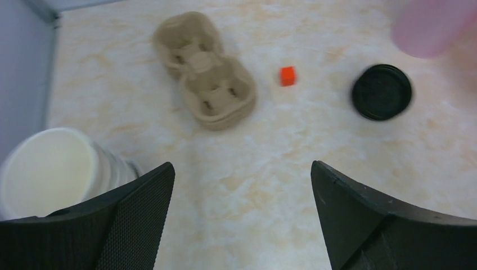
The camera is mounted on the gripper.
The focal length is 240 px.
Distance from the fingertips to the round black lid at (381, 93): 0.365 m.
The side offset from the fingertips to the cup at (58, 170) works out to 0.179 m to the left.
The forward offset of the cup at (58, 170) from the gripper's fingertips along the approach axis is 0.043 m.
